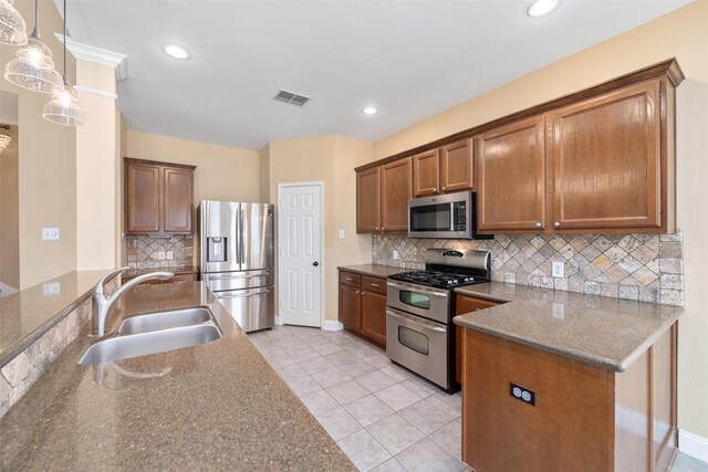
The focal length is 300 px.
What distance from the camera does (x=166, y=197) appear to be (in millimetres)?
3805

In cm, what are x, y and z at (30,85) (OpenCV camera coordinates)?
(-158, -74, 145)

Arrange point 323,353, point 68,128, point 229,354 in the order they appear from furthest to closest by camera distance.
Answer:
point 323,353
point 68,128
point 229,354

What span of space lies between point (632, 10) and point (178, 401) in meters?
3.05

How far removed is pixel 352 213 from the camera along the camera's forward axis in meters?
4.31

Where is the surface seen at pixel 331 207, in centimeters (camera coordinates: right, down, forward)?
(-32, -40, 416)

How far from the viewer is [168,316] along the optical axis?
1.60 metres

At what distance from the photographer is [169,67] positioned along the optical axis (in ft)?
8.22

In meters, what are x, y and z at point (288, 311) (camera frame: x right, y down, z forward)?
(-0.96, 1.09, 4.32)

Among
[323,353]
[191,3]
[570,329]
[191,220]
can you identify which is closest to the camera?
[570,329]

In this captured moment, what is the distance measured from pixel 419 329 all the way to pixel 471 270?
786 mm

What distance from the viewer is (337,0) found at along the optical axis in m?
1.79

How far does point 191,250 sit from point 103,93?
2377 mm

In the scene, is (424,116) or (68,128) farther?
(424,116)

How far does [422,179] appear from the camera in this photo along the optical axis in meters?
3.18

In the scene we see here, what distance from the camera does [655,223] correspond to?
1.64 m

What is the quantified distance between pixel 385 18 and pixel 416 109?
149 centimetres

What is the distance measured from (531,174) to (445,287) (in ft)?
3.56

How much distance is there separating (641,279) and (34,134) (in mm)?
4597

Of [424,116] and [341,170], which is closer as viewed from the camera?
[424,116]

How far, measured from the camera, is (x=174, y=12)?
74.9 inches

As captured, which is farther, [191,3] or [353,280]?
[353,280]

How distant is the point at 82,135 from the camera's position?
2324 mm
